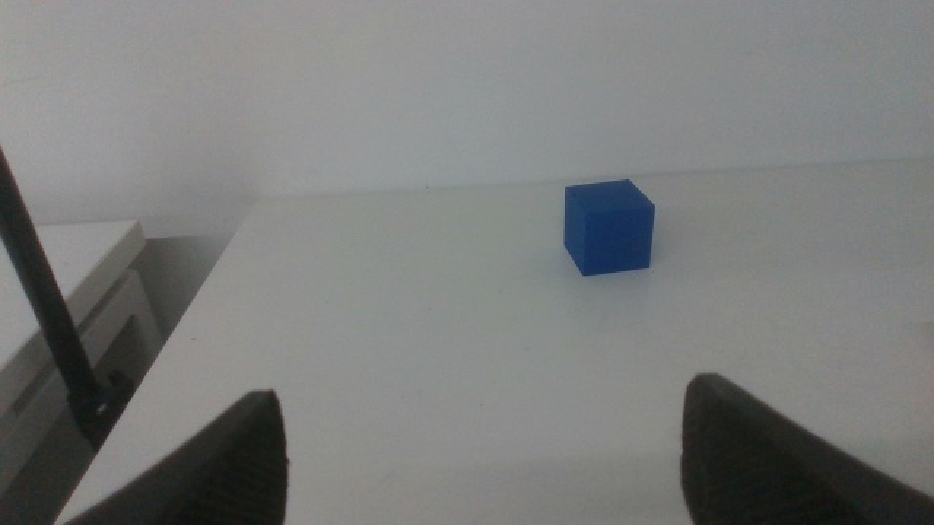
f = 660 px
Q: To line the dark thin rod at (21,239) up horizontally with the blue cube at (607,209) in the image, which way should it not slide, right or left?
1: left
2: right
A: 1: left
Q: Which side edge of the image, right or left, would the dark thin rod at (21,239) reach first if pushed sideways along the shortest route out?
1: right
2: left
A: 2: left
